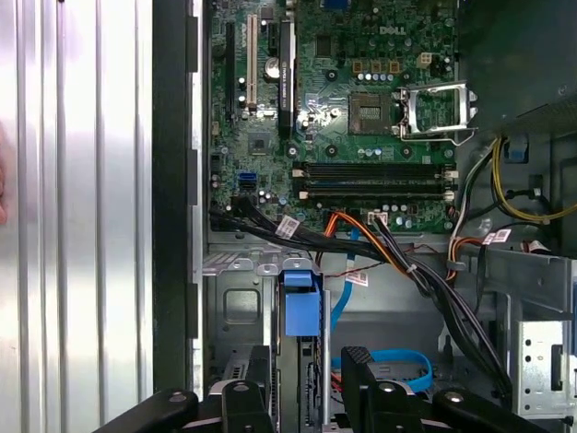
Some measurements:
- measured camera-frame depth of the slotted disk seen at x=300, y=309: 0.22 meters.
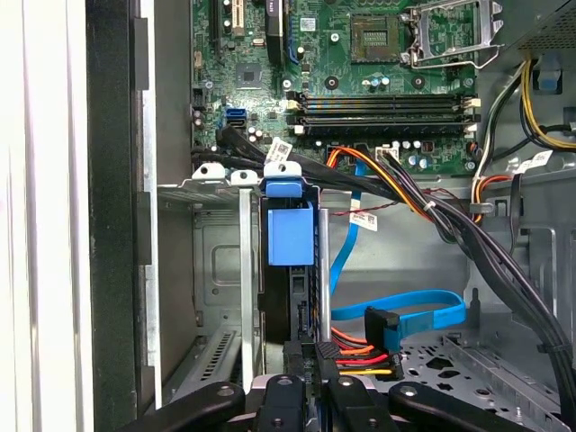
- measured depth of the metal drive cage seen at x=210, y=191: 0.19 meters.
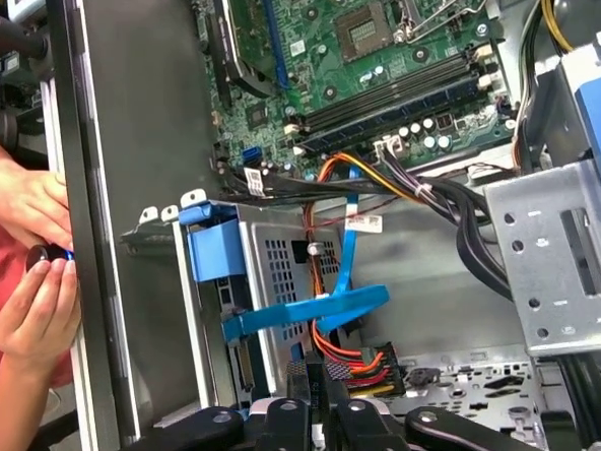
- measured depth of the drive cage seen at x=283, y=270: 0.24 meters.
